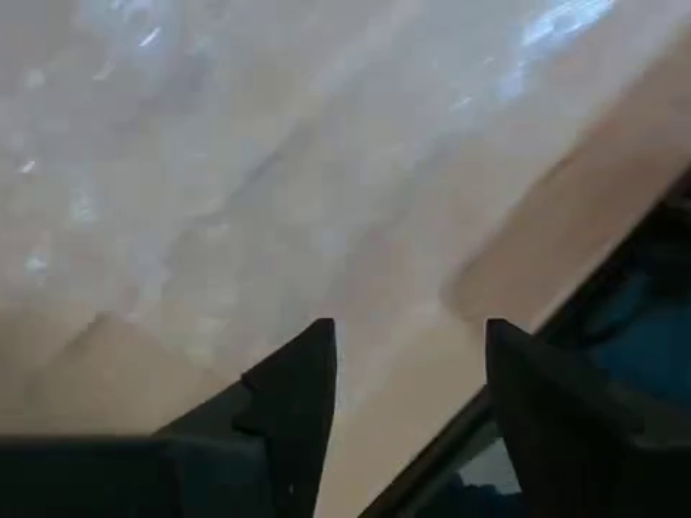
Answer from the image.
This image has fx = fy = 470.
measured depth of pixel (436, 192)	8.6 inches.
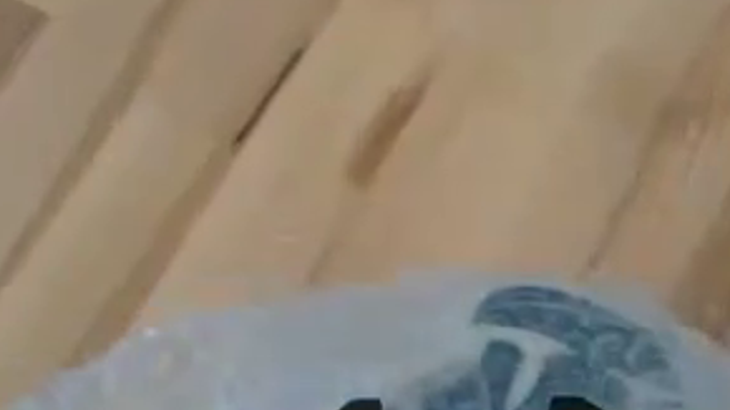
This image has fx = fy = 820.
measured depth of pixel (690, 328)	9.7 inches.
